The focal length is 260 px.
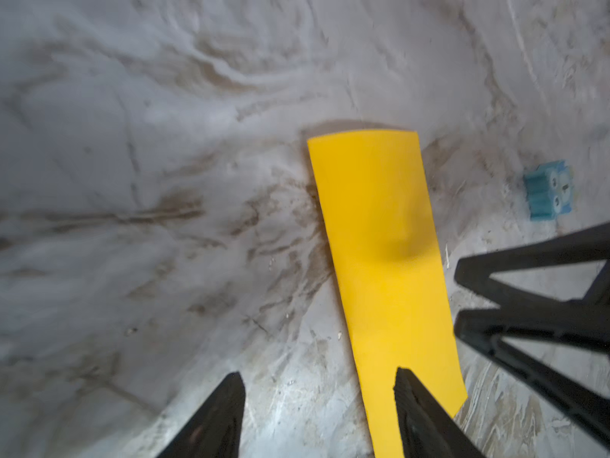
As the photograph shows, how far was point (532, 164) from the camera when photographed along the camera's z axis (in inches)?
10.53

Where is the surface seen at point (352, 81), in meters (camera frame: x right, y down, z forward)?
(0.030, -0.086, 0.165)

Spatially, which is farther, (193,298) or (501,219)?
(501,219)

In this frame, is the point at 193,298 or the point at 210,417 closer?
the point at 210,417

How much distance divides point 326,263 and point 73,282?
0.364 ft

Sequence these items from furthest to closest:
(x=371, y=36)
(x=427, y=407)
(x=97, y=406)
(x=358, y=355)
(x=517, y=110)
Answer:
(x=517, y=110)
(x=371, y=36)
(x=358, y=355)
(x=97, y=406)
(x=427, y=407)

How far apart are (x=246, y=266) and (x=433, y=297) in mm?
129

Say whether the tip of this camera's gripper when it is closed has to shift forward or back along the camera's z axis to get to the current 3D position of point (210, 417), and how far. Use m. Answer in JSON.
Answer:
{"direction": "back", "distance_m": 0.020}

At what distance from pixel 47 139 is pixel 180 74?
5.6cm

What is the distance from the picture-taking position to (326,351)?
0.15 metres

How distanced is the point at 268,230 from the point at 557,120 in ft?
1.27

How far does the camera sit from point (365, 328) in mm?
149

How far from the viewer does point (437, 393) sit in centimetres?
17.2

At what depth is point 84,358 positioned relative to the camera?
102 millimetres

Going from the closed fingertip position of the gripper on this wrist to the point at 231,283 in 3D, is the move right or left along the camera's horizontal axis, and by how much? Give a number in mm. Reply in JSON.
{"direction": "left", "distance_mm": 40}

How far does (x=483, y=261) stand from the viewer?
0.12 meters

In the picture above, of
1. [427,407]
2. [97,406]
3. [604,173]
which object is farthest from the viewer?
[604,173]

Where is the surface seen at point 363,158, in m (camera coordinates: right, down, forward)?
(0.033, -0.036, 0.144)

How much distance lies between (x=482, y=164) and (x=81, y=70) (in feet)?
0.90

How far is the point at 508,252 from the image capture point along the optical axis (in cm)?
11.4

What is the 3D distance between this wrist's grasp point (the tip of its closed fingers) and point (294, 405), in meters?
0.06

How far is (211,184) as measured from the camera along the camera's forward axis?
0.12 m

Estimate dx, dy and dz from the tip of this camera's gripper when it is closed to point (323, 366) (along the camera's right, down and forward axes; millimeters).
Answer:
(6, 19, 53)

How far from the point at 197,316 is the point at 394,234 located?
4.48 inches

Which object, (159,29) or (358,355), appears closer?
(159,29)

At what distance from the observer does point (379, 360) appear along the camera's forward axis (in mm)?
151

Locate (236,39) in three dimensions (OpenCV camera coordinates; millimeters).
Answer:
(-34, -88, 135)
